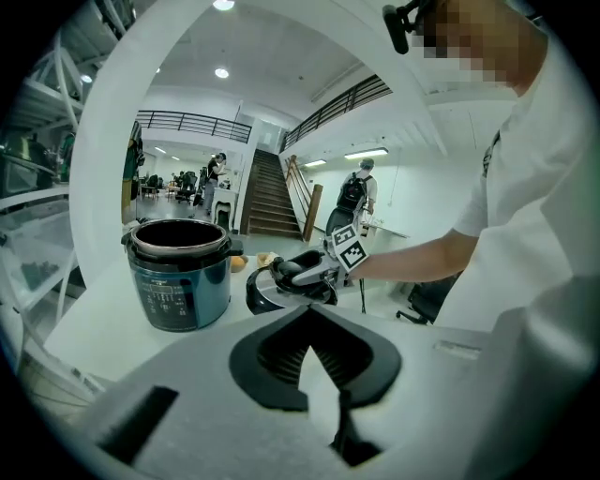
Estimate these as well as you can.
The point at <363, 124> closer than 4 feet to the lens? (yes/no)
No
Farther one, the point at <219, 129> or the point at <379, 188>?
The point at <219, 129>
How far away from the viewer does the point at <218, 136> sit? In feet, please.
14.5 feet
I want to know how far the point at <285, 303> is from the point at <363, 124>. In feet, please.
10.4 feet
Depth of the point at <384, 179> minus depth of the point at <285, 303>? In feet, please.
8.4 feet
